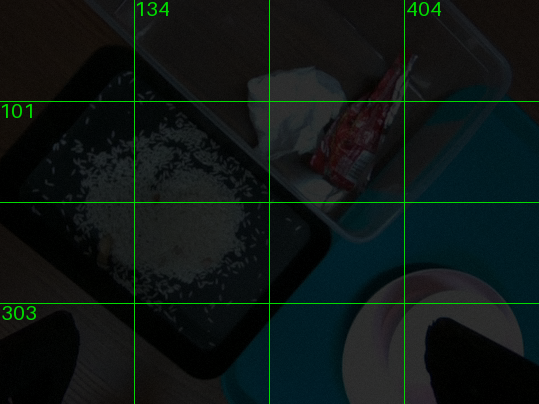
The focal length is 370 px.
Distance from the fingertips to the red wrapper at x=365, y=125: 0.261 meters.
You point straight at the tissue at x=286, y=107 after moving 0.028 meters right and 0.009 meters up.
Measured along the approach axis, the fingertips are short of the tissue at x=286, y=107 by 0.246 meters.
